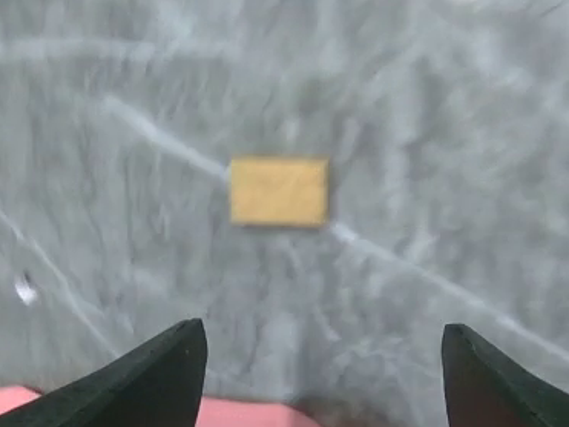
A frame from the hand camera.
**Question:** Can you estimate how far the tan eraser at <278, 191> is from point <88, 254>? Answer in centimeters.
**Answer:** around 7.8 cm

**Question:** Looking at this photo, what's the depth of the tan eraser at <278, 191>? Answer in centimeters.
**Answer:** around 21.0 cm

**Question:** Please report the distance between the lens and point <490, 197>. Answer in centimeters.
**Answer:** around 20.8 cm

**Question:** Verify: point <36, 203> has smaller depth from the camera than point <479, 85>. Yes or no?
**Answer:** no

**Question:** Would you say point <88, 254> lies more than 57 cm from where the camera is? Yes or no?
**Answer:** no

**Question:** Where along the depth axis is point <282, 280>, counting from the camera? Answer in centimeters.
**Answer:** around 22.5 cm

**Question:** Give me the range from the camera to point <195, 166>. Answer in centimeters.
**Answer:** around 22.0 cm

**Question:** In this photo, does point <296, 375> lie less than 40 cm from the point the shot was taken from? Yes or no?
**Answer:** yes

